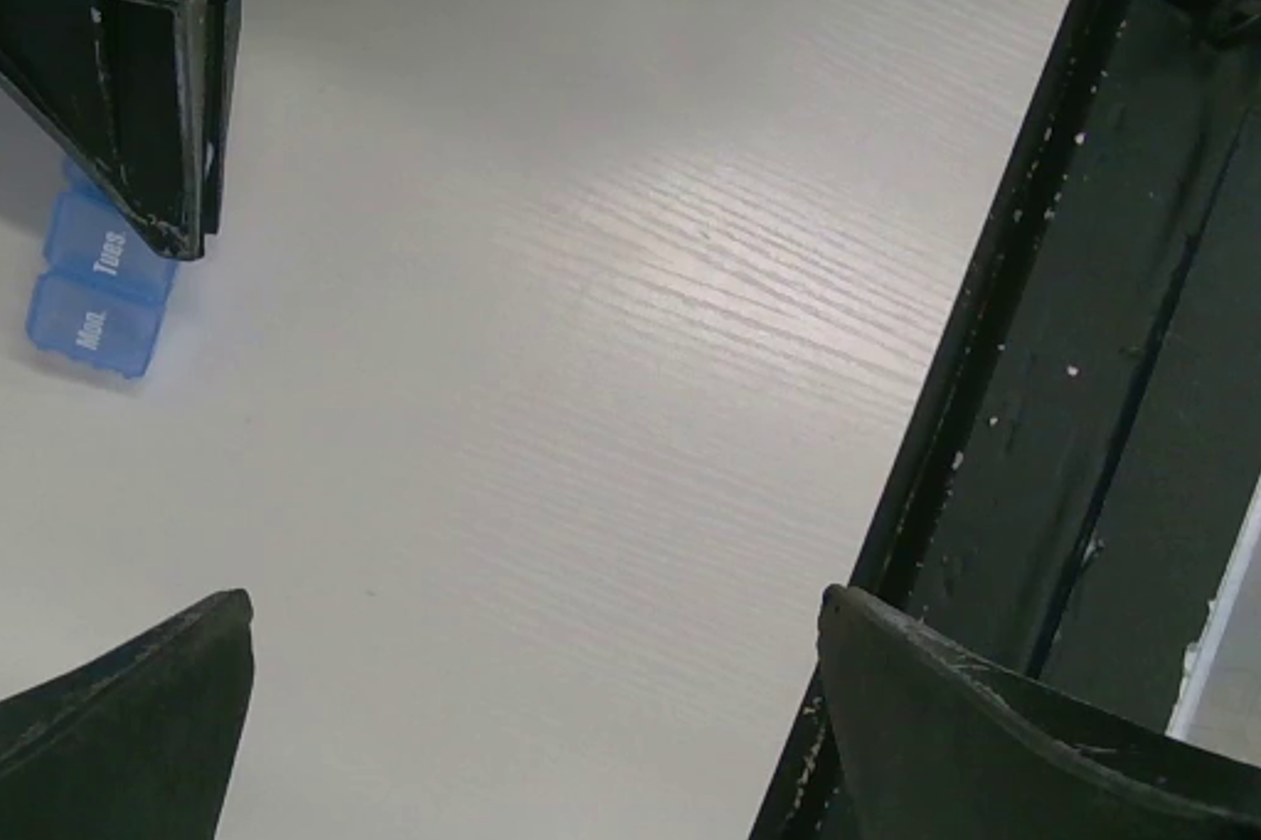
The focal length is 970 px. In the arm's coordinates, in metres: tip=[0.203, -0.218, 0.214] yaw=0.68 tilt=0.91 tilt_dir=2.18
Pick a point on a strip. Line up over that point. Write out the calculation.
Strip: at (92, 299)
Where the gripper would land: (499, 555)
Gap right in the picture: about -0.137 m
Gap up in the picture: about 0.089 m
Picture right, in the arm's axes = (cos(yaw), sin(yaw)) = (cos(0.68), sin(0.68)) = (0.778, 0.629)
Picture up, in the arm's axes = (-sin(yaw), cos(yaw)) = (-0.629, 0.778)
Move = gap right * picture right + gap up * picture up = -0.137 * (0.778, 0.629) + 0.089 * (-0.629, 0.778) = (-0.163, -0.017) m
Target = tip + move = (0.203, -0.218) + (-0.163, -0.017) = (0.040, -0.235) m
Distance to move = sqrt((-0.163)^2 + (-0.017)^2) = 0.164 m
Lined up before the move (within 0.02 m)? 0.164 >= 0.02, so no
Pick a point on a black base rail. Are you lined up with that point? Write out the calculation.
Black base rail: at (1131, 390)
Where the gripper would land: (499, 555)
Gap right in the picture: about 0.250 m
Gap up in the picture: about 0.061 m
Picture right, in the arm's axes = (cos(yaw), sin(yaw)) = (cos(0.68), sin(0.68)) = (0.778, 0.629)
Picture up, in the arm's axes = (-sin(yaw), cos(yaw)) = (-0.629, 0.778)
Move = gap right * picture right + gap up * picture up = 0.250 * (0.778, 0.629) + 0.061 * (-0.629, 0.778) = (0.156, 0.205) m
Target = tip + move = (0.203, -0.218) + (0.156, 0.205) = (0.359, -0.013) m
Distance to move = sqrt(0.156^2 + 0.205^2) = 0.258 m
Lined up (within 0.02 m)? 0.258 >= 0.02, so no
